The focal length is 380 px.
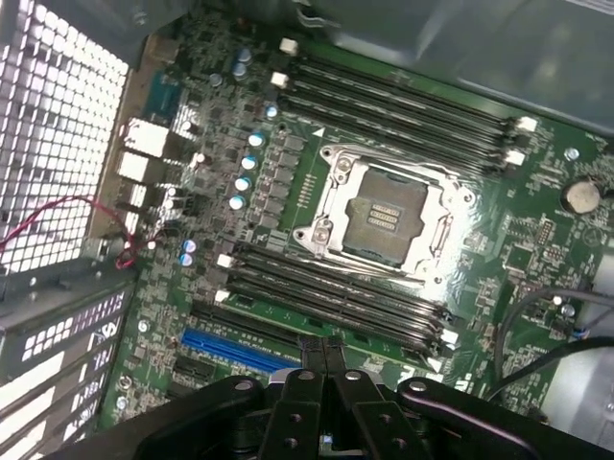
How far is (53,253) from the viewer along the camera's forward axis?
0.19 m

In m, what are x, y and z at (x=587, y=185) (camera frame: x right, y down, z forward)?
(0.175, -0.031, 0.233)

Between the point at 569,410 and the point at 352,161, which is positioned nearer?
the point at 352,161

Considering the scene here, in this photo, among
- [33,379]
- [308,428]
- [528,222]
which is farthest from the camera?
[528,222]

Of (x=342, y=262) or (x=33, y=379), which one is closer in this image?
(x=33, y=379)

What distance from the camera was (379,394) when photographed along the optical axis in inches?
3.93

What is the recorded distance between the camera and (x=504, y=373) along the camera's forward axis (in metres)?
0.25

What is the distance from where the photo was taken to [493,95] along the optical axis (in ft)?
0.75

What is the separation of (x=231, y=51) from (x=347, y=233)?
0.14 meters

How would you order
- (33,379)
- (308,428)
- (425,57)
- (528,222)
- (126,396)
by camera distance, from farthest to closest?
(126,396) > (528,222) > (425,57) > (33,379) > (308,428)

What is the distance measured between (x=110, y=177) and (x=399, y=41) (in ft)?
0.60

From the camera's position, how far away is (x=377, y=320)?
0.25 m

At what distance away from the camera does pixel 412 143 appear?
0.24 metres

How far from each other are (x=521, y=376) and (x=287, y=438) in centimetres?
21.3

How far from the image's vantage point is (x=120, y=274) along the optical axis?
0.24m

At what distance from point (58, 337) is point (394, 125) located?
0.22 metres

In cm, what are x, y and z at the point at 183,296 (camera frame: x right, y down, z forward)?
(-8.3, 4.2, 25.4)

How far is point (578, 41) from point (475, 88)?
78 millimetres

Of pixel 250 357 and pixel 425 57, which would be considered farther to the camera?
pixel 250 357

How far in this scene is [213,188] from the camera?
0.25 metres

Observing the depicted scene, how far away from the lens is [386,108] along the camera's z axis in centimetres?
23.6

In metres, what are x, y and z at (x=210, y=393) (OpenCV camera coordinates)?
(-0.024, 0.041, 0.096)

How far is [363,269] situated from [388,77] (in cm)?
12.2
